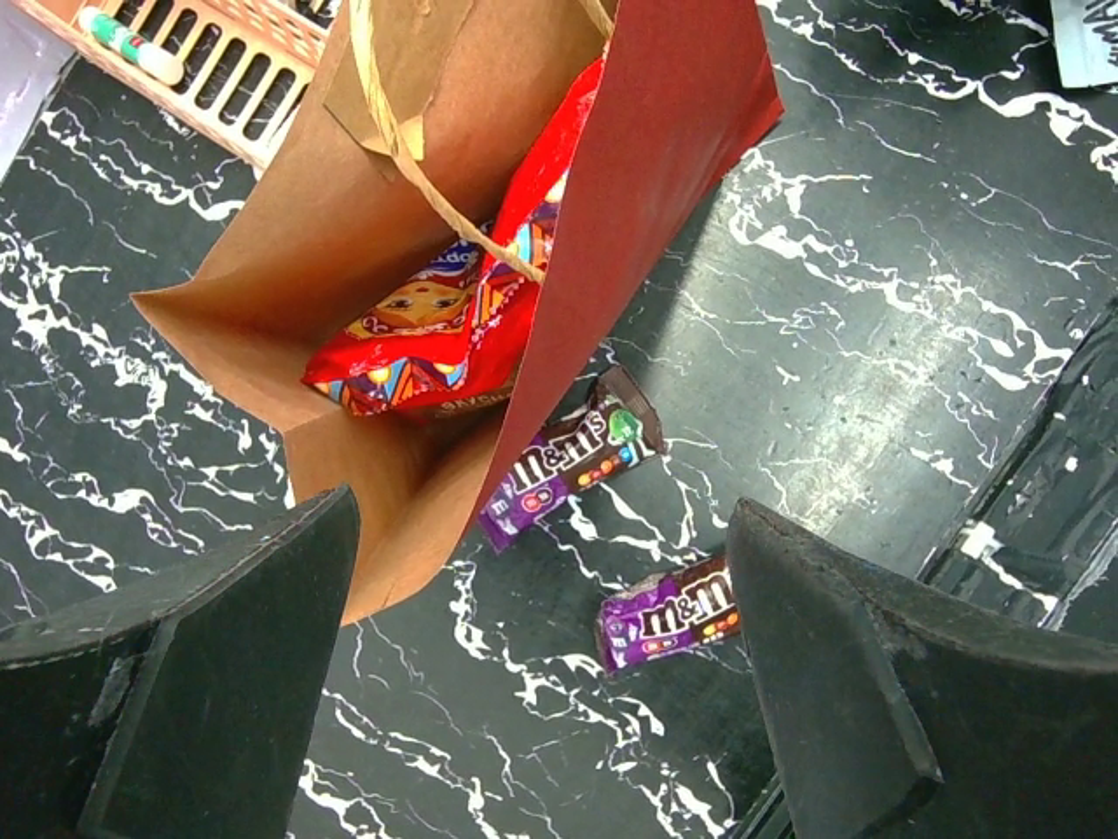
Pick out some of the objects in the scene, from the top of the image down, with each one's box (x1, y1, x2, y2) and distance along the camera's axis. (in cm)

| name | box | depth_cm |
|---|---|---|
| orange plastic basket | [14, 0, 327, 168] | 49.3 |
| red paper bag | [136, 0, 781, 621] | 22.7 |
| white green tube | [77, 7, 185, 86] | 48.3 |
| red snack bag | [302, 59, 604, 414] | 26.6 |
| purple candy packet | [479, 365, 664, 552] | 42.7 |
| purple candy packet | [596, 556, 741, 675] | 40.6 |

